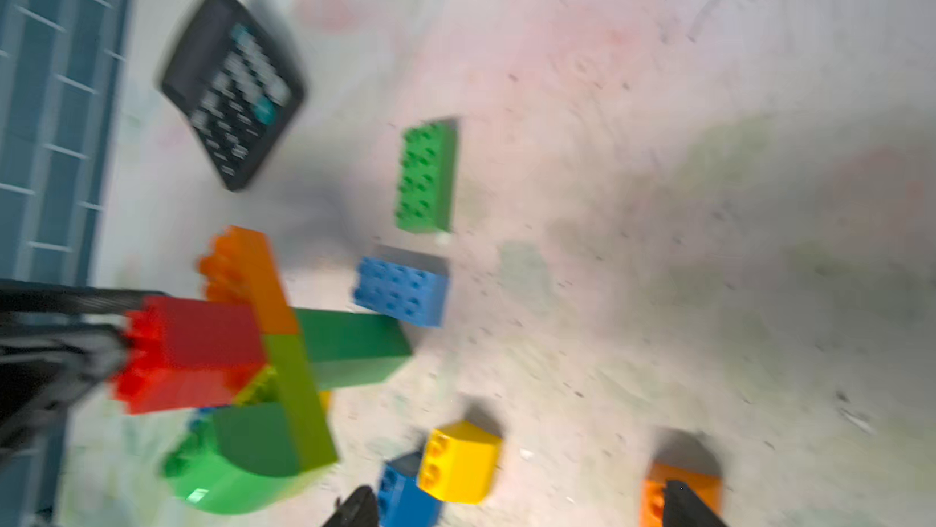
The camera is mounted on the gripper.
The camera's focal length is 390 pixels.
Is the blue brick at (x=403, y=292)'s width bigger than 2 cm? yes
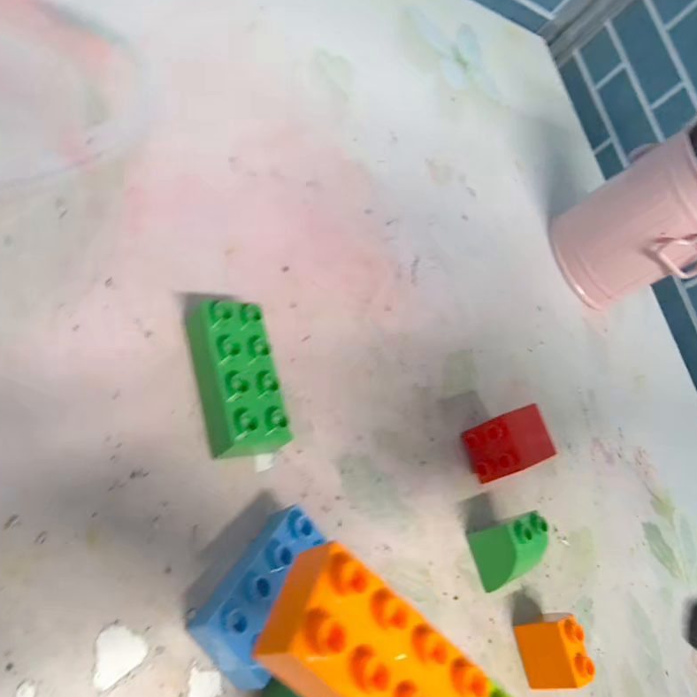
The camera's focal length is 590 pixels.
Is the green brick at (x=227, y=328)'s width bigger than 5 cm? no
